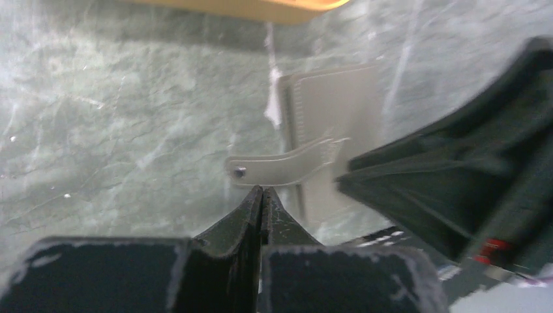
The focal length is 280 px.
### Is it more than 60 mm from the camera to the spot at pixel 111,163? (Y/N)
Y.

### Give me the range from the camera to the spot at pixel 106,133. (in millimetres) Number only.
150

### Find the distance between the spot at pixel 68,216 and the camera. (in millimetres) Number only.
150

